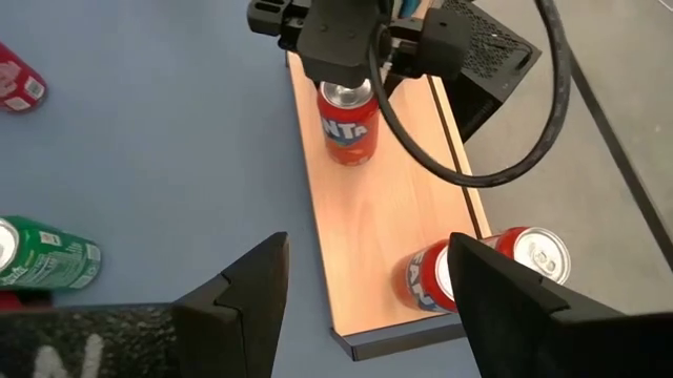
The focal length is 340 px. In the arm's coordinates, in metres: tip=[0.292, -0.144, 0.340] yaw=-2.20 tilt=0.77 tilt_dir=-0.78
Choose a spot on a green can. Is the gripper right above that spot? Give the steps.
Green can: at (49, 258)
Spot straight below the gripper: (310, 311)
Gap right in the image ≈ -0.256 m
Gap up in the image ≈ 0.039 m
Image right, in the arm's axes = (cos(yaw), sin(yaw)) = (cos(-2.20), sin(-2.20)) = (-0.589, -0.808)
Image up, in the arm's axes = (-sin(yaw), cos(yaw)) = (0.808, -0.589)
Move = gap right * image right + gap up * image up = -0.256 * (-0.589, -0.808) + 0.039 * (0.808, -0.589) = (0.182, 0.184) m
New position = tip + move = (0.292, -0.144) + (0.182, 0.184) = (0.474, 0.040) m
Length of the move = sqrt(0.182^2 + 0.184^2) = 0.259 m
Lined up (within 0.02 m)? 0.259 >= 0.02, so no
